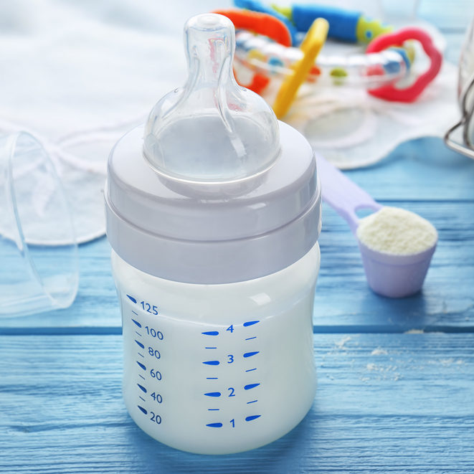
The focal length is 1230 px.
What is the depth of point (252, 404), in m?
0.388
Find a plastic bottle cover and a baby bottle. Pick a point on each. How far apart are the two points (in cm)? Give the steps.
Plastic bottle cover: pixel (212, 178), depth ~ 35.4 cm
Baby bottle: pixel (216, 261), depth ~ 35.4 cm
Offset across the image ~ 2.4 cm
Depth offset = 35.4 - 35.4 = 0.0 cm
Straight-line distance = sqrt(offset across the image**2 + depth offset**2) = sqrt(2.4**2 + 0.0**2) = 2.4 cm
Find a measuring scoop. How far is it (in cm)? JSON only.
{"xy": [374, 262], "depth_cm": 46.1}
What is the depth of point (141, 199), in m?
0.351
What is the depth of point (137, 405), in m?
0.399
